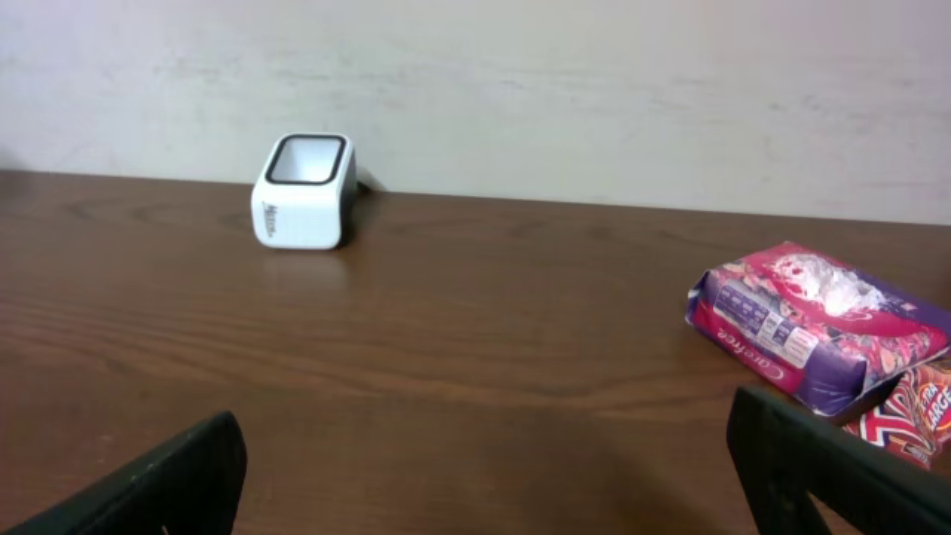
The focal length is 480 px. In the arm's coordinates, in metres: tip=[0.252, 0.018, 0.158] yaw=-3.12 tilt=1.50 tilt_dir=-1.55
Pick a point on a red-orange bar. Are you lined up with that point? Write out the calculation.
Red-orange bar: at (914, 409)
Spot straight below the gripper: below the picture
Error right in the picture ~ 0.259 m
Error up in the picture ~ 0.137 m
Picture right, in the arm's axes = (cos(yaw), sin(yaw)) = (cos(-3.12), sin(-3.12)) = (-1.000, -0.022)
Picture up, in the arm's axes = (-sin(yaw), cos(yaw)) = (0.022, -1.000)
Move = error right * picture right + error up * picture up = 0.259 * (-1.000, -0.022) + 0.137 * (0.022, -1.000) = (-0.256, -0.143) m
New position = tip + move = (0.252, 0.018) + (-0.256, -0.143) = (-0.004, -0.125) m
Length of the move = sqrt((-0.256)**2 + (-0.143)**2) = 0.293 m
Lined up (within 0.02 m)? 0.293 >= 0.02, so no
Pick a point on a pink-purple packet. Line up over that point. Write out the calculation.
Pink-purple packet: at (823, 321)
Spot straight below the gripper: below the picture
Error right in the picture ~ 0.230 m
Error up in the picture ~ 0.190 m
Picture right, in the arm's axes = (cos(yaw), sin(yaw)) = (cos(-3.12), sin(-3.12)) = (-1.000, -0.022)
Picture up, in the arm's axes = (-sin(yaw), cos(yaw)) = (0.022, -1.000)
Move = error right * picture right + error up * picture up = 0.230 * (-1.000, -0.022) + 0.190 * (0.022, -1.000) = (-0.226, -0.195) m
New position = tip + move = (0.252, 0.018) + (-0.226, -0.195) = (0.026, -0.177) m
Length of the move = sqrt((-0.226)**2 + (-0.195)**2) = 0.298 m
Lined up before moving (within 0.02 m)? 0.298 >= 0.02, so no
